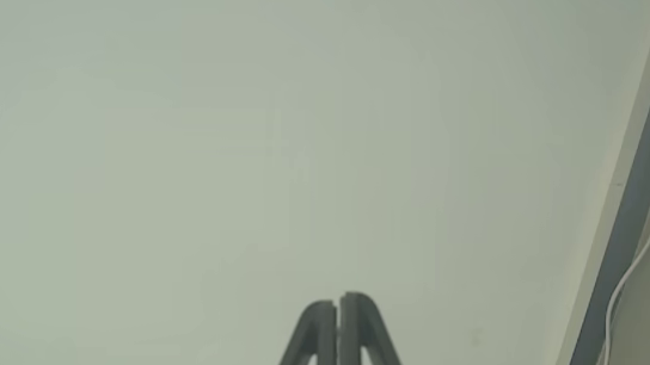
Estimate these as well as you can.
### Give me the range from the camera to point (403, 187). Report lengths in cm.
approximately 77.1 cm

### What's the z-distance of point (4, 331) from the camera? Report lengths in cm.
approximately 77.8 cm

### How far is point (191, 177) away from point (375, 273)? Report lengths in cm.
approximately 27.9 cm

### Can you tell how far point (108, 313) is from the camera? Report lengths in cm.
approximately 78.5 cm

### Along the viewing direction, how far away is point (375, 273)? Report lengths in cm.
approximately 80.8 cm

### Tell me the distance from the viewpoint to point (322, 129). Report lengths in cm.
approximately 73.0 cm

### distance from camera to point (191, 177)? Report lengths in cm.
approximately 73.3 cm

